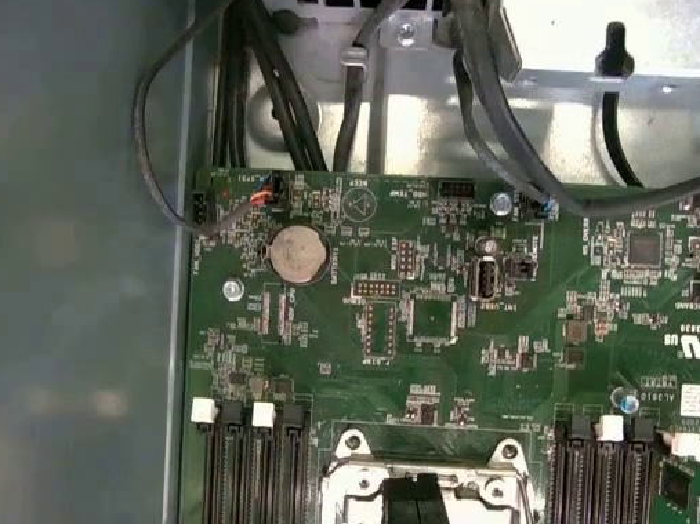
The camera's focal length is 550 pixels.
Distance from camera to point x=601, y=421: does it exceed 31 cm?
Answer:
Nope
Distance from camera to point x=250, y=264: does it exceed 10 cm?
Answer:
Yep
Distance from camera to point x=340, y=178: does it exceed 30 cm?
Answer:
Nope
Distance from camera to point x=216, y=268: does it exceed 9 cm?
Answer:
Yep
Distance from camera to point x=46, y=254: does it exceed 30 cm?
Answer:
Nope
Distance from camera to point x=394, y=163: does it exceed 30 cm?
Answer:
Nope
